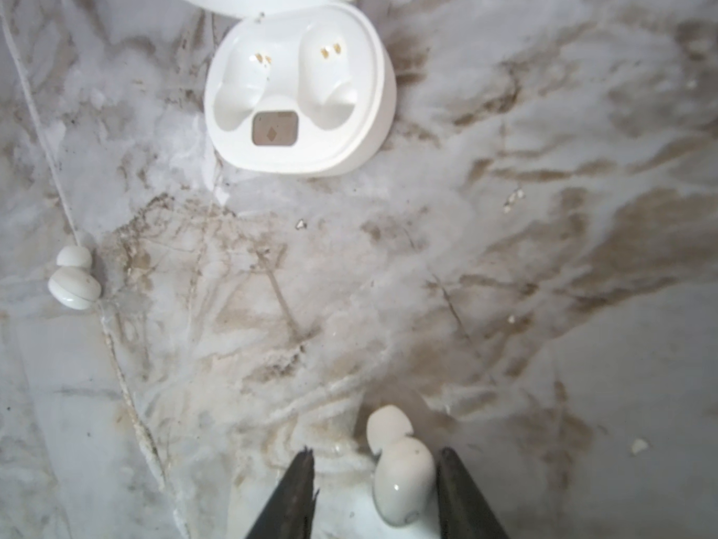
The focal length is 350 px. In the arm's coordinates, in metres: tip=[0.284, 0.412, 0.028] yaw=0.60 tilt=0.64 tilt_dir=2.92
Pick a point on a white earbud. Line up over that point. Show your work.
White earbud: pixel (403, 481)
Going straight down, the gripper lands at: (377, 470)
Offset right in the picture ≈ 0.008 m
Offset up in the picture ≈ 0.002 m
Picture right, in the arm's axes = (cos(yaw), sin(yaw)) = (cos(0.60), sin(0.60)) = (0.825, 0.565)
Picture up, in the arm's axes = (-sin(yaw), cos(yaw)) = (-0.565, 0.825)
Move = offset right × picture right + offset up × picture up = 0.008 × (0.825, 0.565) + 0.002 × (-0.565, 0.825) = (0.005, 0.006) m
Target = tip + move = (0.284, 0.412) + (0.005, 0.006) = (0.289, 0.418) m
Distance to move = √(0.005² + 0.006²) = 0.008 m
Lined up before moving (within 0.02 m)? 0.008 < 0.02, so yes
